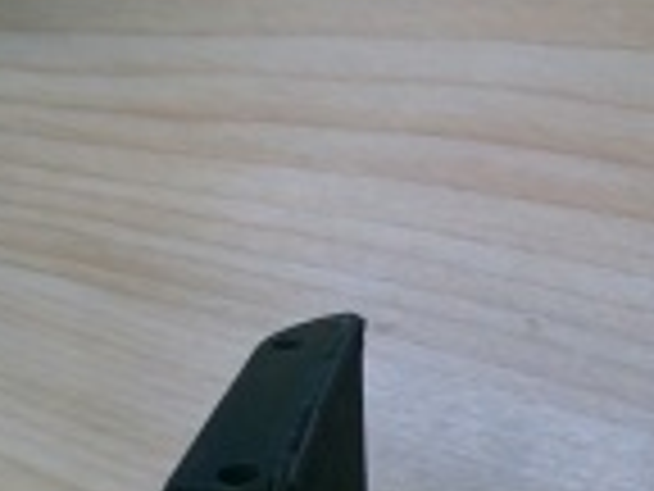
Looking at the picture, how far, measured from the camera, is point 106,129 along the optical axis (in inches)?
6.60

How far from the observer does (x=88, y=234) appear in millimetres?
154

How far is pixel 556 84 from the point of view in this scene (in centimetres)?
15.5

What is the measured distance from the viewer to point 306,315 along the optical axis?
0.452 feet

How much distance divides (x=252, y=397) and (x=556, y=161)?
7.8 centimetres

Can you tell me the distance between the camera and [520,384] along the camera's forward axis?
0.408 ft

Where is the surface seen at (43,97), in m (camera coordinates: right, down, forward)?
(-0.045, -0.024, 0.175)

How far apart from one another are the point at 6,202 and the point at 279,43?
0.050 m

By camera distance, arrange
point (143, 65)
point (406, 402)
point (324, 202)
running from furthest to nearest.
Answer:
point (143, 65) → point (324, 202) → point (406, 402)

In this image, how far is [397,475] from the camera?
121 millimetres

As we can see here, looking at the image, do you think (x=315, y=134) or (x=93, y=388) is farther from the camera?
(x=315, y=134)

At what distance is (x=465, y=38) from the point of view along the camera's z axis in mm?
165

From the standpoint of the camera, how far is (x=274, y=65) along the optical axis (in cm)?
16.9

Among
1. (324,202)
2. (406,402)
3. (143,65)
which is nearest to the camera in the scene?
(406,402)

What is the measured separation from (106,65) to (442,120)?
0.059 metres

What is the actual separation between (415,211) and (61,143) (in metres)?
0.060

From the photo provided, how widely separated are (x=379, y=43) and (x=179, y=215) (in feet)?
0.147

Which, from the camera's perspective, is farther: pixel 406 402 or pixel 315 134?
pixel 315 134

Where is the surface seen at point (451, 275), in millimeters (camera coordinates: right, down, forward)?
(18, 4, 137)

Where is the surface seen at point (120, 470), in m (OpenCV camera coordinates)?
(-0.026, 0.029, 0.129)

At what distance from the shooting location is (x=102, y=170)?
0.532ft

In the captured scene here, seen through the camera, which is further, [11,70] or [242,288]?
[11,70]

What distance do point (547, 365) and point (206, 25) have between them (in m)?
0.090
